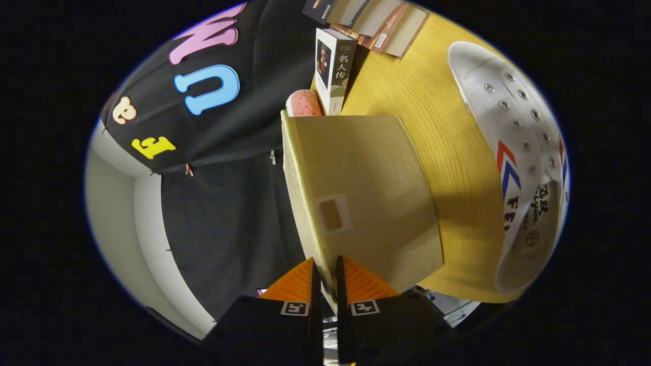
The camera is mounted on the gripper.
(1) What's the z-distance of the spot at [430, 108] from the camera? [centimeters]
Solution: 17.3
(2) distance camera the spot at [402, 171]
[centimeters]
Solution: 19.5
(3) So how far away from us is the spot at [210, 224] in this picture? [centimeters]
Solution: 92.9
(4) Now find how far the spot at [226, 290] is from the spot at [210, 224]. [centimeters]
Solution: 57.6
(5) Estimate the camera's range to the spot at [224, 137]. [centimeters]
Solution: 88.8
